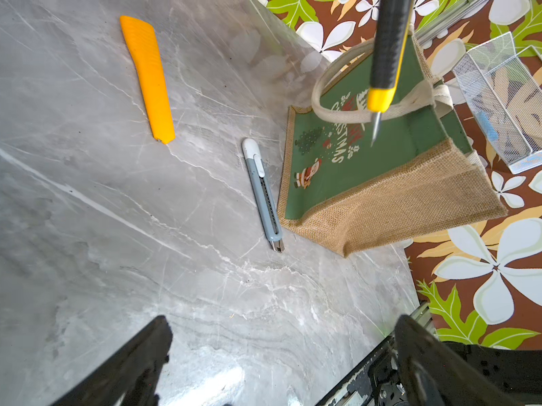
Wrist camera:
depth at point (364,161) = 26.9 cm
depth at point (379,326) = 45.9 cm
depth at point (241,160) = 33.5 cm
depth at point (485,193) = 26.1 cm
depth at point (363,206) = 35.0 cm
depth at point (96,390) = 6.3 cm
